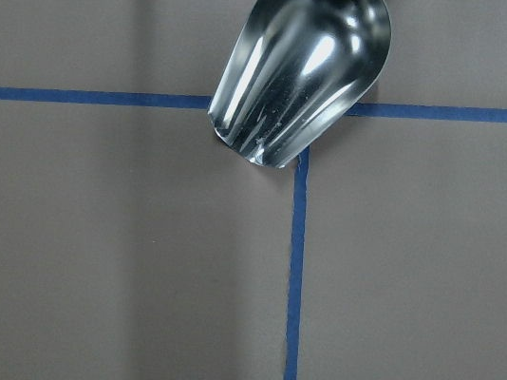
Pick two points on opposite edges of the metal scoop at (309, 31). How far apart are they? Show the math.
Actual size ≈ 9.4 cm
Edge pixels: (256, 5), (380, 67)
Apparent size = sqrt((380 - 256)^2 + (67 - 5)^2) = 139 px
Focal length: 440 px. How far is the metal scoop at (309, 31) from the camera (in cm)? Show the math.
Depth = focal length * actual size / apparent size = 440 * 9.4 / 139 = 29.8 cm
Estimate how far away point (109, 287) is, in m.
0.35
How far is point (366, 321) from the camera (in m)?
0.33
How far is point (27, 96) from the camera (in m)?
0.35
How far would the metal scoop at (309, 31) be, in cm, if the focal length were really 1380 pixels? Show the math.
Depth = focal length * actual size / apparent size = 1380 * 9.4 / 139 = 93.3 cm
